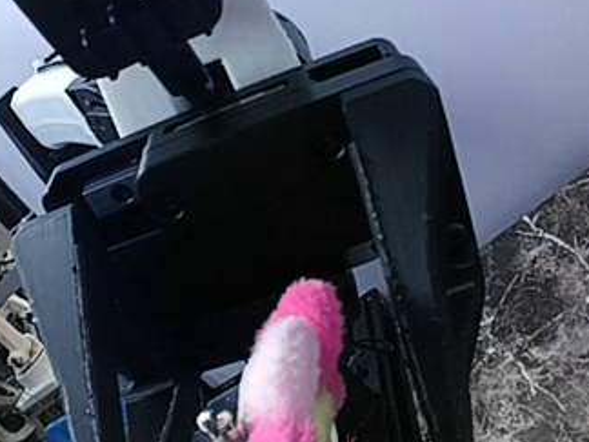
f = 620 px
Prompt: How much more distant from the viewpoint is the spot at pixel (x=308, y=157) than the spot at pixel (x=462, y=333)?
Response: 2.1 cm

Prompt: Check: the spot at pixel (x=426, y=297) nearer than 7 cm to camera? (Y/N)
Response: N

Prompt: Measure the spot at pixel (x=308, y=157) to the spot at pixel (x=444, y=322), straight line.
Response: 6.1 cm

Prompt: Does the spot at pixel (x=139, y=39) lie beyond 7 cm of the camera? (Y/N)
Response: Y

